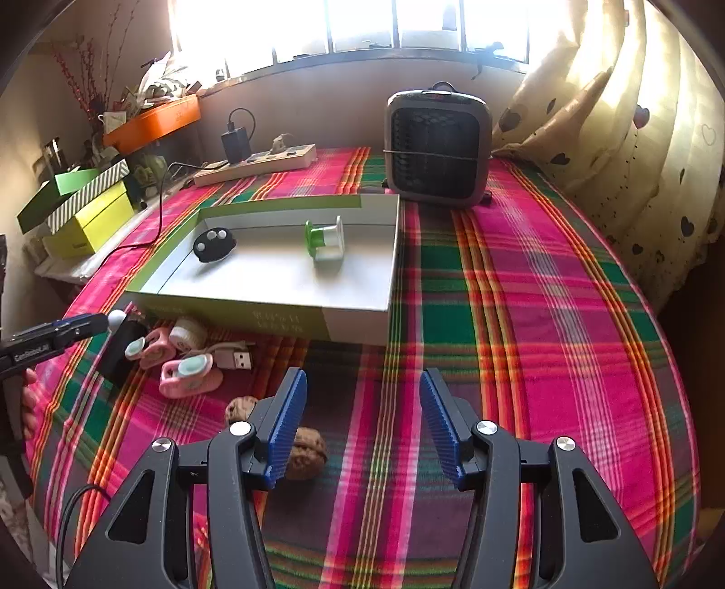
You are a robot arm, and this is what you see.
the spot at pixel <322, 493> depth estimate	118mm
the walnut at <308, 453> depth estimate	115mm
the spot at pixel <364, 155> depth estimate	461mm
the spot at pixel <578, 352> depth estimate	156mm
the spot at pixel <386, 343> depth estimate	175mm
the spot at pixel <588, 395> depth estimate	133mm
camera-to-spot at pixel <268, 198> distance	355mm
